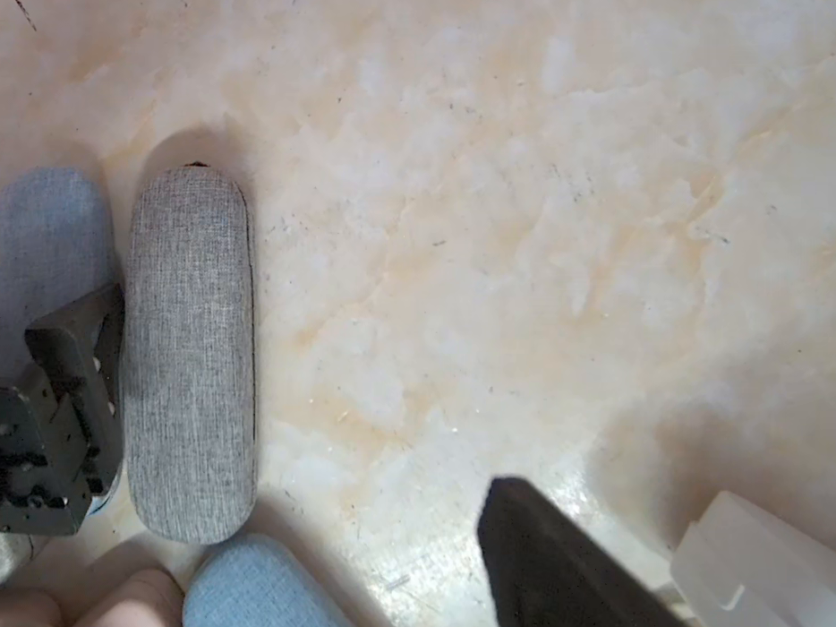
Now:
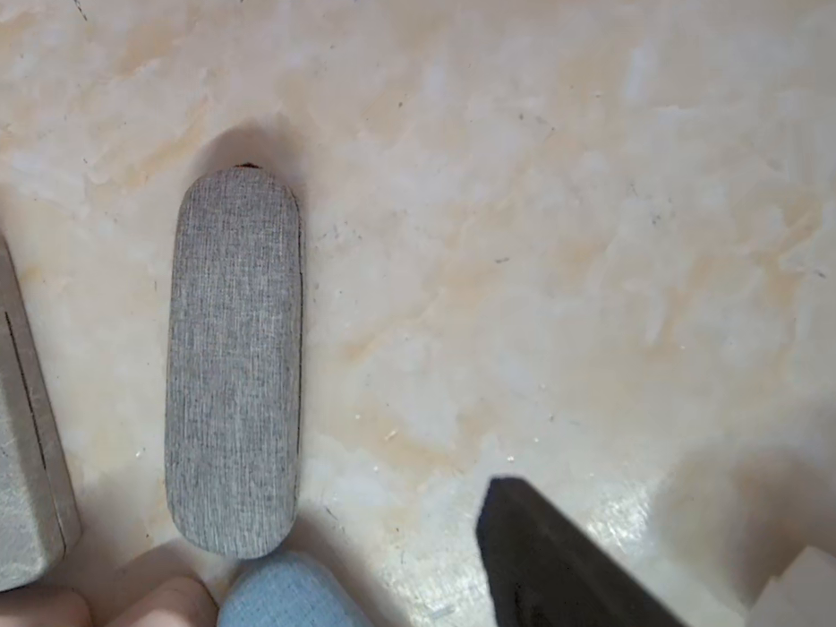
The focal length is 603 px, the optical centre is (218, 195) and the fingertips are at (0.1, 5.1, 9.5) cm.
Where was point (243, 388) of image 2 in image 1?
[198, 379]
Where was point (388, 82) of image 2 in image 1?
[327, 79]
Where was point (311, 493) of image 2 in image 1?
[270, 477]
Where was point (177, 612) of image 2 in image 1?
[145, 602]
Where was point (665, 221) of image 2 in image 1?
[585, 198]
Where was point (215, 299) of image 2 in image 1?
[168, 294]
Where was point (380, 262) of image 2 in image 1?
[327, 252]
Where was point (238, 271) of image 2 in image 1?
[189, 266]
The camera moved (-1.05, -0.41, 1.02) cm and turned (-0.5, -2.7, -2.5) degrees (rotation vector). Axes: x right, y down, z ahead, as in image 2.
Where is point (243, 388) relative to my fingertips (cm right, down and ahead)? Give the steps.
In image 1: (198, 379)
Lens distortion: small
With the camera's turn undone = (198, 379) rotated by (0.5, 2.7, 2.5) degrees = (219, 373)
Disparity in x = 219 − 243 = -24 px
Pixels from centre = 219 − 218 = 1 px
Depth = (focal length × move right − pixels from centre × move ahead) / disparity = (603 × (-1.05) − 1 × 1.02) / (-24) = (-633.15 − 1.02) / (-24) = -634.17 / (-24) = 26.4 cm
Right of the camera ≈ 1.1 cm
Down from the camera ≈ 7.9 cm
Offset = (right, down, depth) − fingertips = (1.1, 7.9, 26.4) − (0.1, 5.1, 9.5) = (1.0, 2.8, 16.9) cm
Is that point where the fingertips would close? no
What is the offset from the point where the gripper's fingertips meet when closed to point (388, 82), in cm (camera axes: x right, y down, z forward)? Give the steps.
In image 1: (327, 79)
Lens distortion: small
With the camera's turn undone = (327, 79) rotated by (0.5, 2.7, 2.5) degrees = (362, 78)
Disparity in x = 362 − 388 = -26 px
Pixels from centre = 362 − 218 = 144 px
Depth = (focal length × move right − pixels from centre × move ahead) / disparity = (603 × (-1.05) − 144 × 1.02) / (-26) = (-633.15 − 146.88) / (-26) = -780.03 / (-26) = 30.0 cm
Right of the camera ≈ 8.5 cm
Down from the camera ≈ -5.2 cm
Offset = (right, down, depth) − fingertips = (8.5, -5.2, 30.0) − (0.1, 5.1, 9.5) = (8.4, -10.3, 20.5) cm
Is that point where the fingertips would close? no
